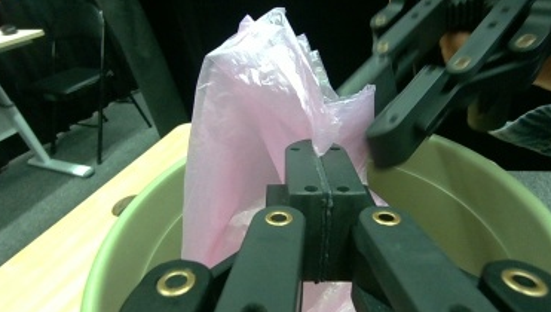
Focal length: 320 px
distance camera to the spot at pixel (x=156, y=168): 58.0 cm
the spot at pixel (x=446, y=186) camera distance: 20.1 cm
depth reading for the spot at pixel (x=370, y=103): 12.8 cm
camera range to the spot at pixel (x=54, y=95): 171.3 cm
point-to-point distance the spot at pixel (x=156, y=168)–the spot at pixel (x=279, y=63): 50.3 cm
